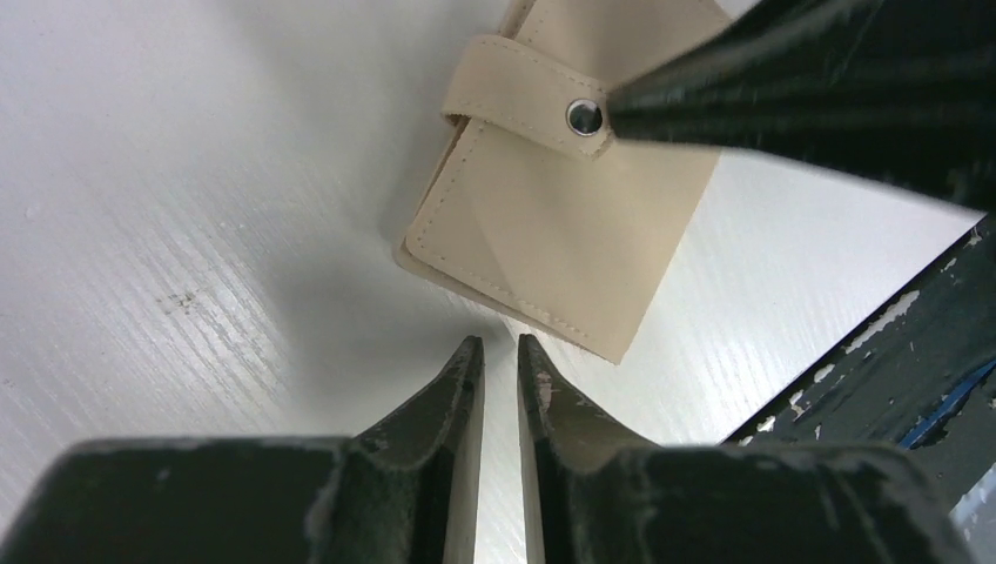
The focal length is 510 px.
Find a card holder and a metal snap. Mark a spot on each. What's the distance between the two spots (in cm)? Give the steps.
Card holder: pixel (552, 223), depth ~ 13.6 cm
Metal snap: pixel (584, 116), depth ~ 13.0 cm
Offset across the image ~ 2.8 cm
Depth offset = 13.6 - 13.0 = 0.6 cm
Straight-line distance = sqrt(offset across the image**2 + depth offset**2) = sqrt(2.8**2 + 0.6**2) = 2.9 cm
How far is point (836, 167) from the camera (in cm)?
8.6
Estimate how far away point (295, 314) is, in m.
0.133
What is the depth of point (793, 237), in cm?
19.0
